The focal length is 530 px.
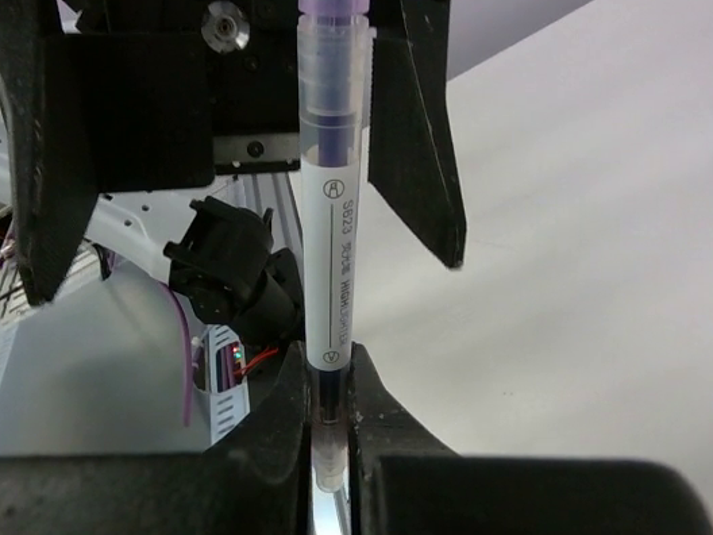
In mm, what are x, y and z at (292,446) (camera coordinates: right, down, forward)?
(-10, 27, 79)

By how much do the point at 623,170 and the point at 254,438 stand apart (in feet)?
1.544

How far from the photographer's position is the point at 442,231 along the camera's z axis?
13.4 centimetres

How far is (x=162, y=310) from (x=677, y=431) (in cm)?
53.7

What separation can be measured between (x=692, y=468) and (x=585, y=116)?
343mm

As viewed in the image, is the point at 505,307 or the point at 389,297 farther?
the point at 389,297

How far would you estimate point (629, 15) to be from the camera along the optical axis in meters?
0.593

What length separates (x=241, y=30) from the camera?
0.174m

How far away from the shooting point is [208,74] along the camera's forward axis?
0.580 ft

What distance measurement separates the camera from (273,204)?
66.9 cm

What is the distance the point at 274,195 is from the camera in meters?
0.681

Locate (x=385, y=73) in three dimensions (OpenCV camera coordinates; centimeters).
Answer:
(0.9, -5.8, 16.1)

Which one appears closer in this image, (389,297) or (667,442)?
(667,442)

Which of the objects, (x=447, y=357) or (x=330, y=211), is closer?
(x=330, y=211)

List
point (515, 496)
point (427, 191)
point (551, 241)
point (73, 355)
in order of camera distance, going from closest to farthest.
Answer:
point (515, 496), point (427, 191), point (551, 241), point (73, 355)

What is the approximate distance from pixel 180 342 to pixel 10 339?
35.9 centimetres

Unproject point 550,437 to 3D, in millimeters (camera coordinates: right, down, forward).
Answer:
(131, 115, 356)

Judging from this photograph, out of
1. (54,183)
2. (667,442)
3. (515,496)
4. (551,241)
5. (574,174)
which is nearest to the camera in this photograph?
(515,496)

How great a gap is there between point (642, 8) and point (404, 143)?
0.585 meters

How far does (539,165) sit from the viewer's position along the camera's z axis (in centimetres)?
51.3

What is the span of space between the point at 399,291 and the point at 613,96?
287mm

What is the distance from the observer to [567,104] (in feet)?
1.799

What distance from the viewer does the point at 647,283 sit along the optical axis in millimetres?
394
